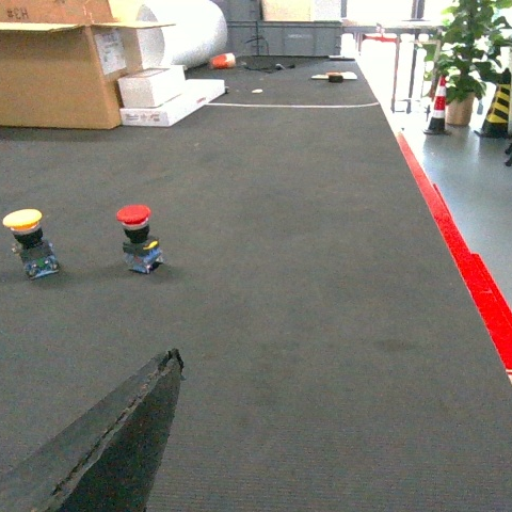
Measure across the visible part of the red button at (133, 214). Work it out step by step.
Physical span ≈ 3.8 cm
Edge pixels: (116, 214), (149, 214)
Apparent span = 149 − 116 = 33 px
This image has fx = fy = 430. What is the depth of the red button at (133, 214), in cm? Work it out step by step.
Distance from the camera = focal length × physical span / apparent span = 430 × 3.8 / 33 = 49.5 cm
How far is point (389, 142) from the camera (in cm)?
106.5
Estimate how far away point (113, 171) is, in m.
0.872
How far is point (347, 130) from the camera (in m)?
1.154
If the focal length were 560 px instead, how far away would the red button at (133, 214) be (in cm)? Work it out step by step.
Distance from the camera = focal length × physical span / apparent span = 560 × 3.8 / 33 = 64.5 cm
